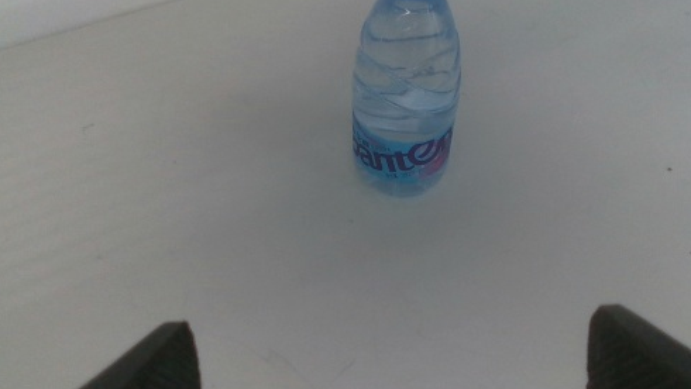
Prompt: Camera distance of the point at (346, 145)?
(A) 9.8 inches (B) 18.2 inches
Response: B

Prompt: Say whether the point at (615, 178) is located less than 22 inches from the camera that shot this.
(A) Yes (B) No
Response: A

Prompt: nearer the camera? the point at (409, 288) or the point at (611, 341)
(A) the point at (611, 341) (B) the point at (409, 288)
Response: A

Prompt: Camera-to-point at (144, 365) range?
(A) 14.5 inches (B) 7.5 inches (C) 3.9 inches
Response: C

